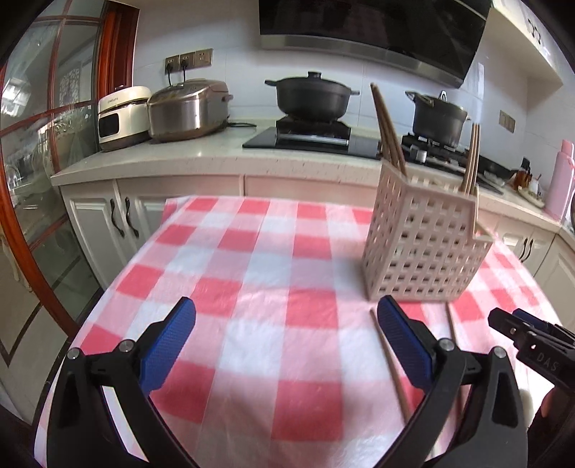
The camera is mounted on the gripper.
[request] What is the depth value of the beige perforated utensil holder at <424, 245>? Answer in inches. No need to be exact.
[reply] 7 inches
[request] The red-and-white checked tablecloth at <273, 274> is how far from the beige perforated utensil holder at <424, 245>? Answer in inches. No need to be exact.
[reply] 7 inches
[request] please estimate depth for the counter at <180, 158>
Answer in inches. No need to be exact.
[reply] 16 inches
